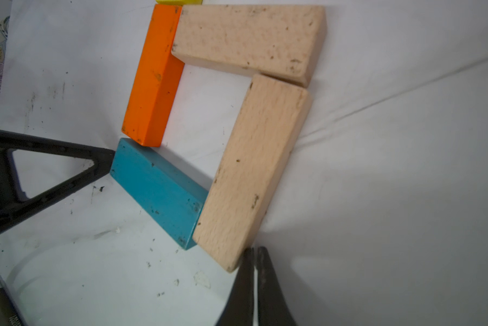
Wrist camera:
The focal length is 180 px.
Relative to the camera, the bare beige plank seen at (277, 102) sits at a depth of 0.083 metres.
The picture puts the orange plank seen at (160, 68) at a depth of 0.119 metres.
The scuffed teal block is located 0.062 metres from the end effector's fingertips.
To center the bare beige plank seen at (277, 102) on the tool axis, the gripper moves 0.010 metres to the right and 0.071 metres up.
